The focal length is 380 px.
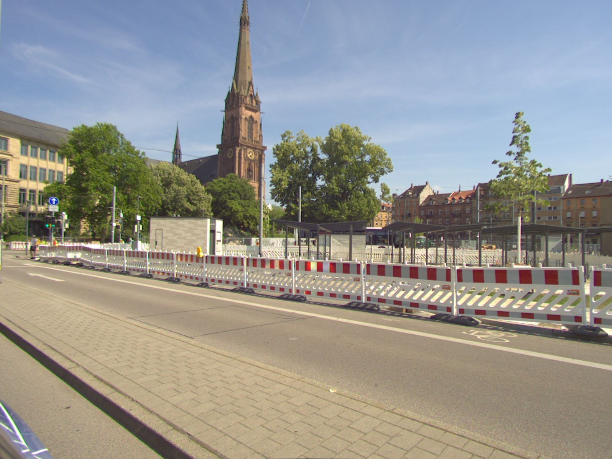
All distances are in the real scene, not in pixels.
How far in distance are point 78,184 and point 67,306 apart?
6503cm

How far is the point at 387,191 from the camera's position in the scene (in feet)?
209

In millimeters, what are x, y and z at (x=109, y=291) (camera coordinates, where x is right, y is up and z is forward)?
(-5765, -1768, 11314)

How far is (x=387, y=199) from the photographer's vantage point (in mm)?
63831

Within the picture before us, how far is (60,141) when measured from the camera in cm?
6459

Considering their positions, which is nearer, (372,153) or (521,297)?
(521,297)

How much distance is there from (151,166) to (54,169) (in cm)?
1999

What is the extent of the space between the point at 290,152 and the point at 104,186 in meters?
30.2

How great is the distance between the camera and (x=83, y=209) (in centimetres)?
6026

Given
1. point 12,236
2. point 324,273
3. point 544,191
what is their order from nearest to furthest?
point 324,273, point 544,191, point 12,236

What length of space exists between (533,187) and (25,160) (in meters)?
84.4

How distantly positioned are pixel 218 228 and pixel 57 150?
229ft

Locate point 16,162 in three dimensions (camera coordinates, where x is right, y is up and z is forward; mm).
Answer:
(-51821, 11670, 69029)

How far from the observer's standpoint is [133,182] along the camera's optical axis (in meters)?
64.9

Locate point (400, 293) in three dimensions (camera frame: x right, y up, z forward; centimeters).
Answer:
(281, -186, 1128)

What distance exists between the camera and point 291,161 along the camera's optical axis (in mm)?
65187

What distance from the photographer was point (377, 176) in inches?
2426

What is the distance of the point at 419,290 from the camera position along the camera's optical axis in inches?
518

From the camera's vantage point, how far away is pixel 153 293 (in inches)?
436

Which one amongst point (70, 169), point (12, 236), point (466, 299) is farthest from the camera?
point (70, 169)

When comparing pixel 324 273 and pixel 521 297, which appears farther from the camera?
pixel 521 297

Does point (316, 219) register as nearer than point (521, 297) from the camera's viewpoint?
No

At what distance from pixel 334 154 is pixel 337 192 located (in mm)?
8194
